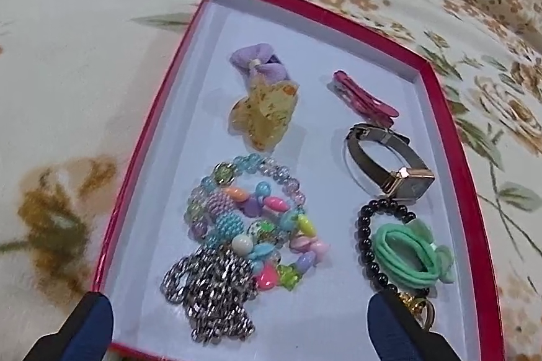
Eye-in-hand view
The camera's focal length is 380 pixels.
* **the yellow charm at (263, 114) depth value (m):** 0.21
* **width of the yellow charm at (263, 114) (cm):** 3
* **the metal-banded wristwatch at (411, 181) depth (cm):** 22
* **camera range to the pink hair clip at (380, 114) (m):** 0.27
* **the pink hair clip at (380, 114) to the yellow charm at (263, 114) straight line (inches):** 4
